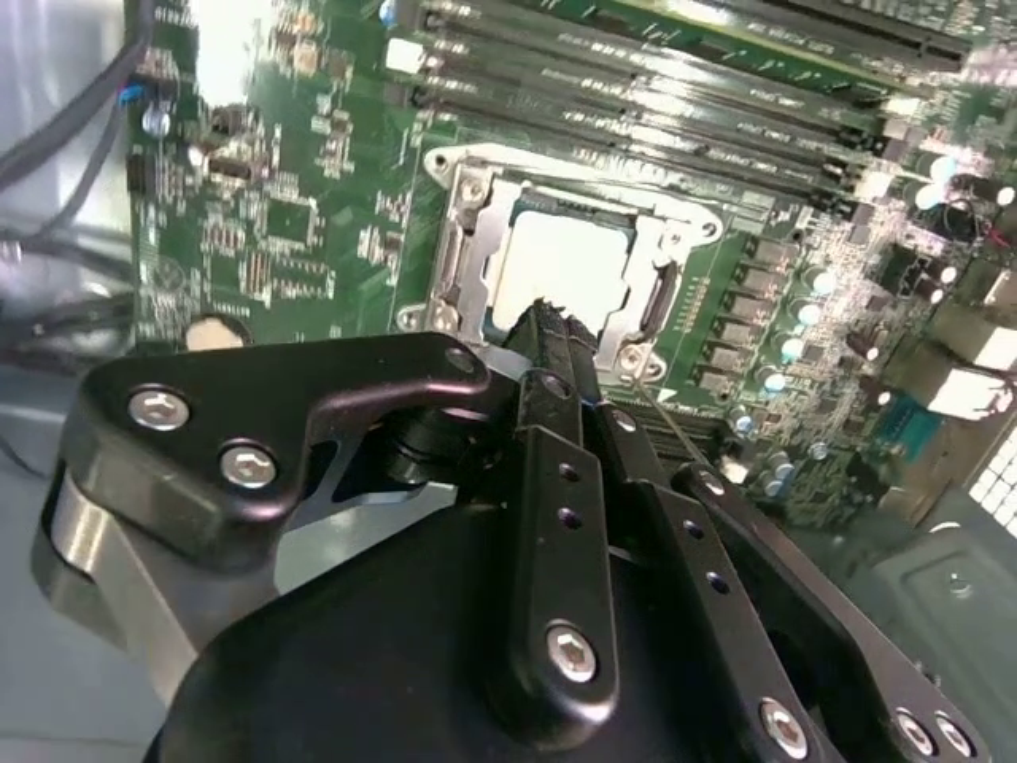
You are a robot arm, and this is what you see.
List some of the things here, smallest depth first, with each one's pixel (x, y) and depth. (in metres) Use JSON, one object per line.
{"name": "black cable", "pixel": [37, 148], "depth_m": 0.151}
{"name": "green motherboard", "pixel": [855, 161], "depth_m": 0.199}
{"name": "black cable", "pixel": [62, 218], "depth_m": 0.220}
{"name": "black cable", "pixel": [72, 253], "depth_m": 0.227}
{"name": "black cable", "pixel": [116, 312], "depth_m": 0.232}
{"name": "black cable", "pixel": [58, 361], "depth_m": 0.246}

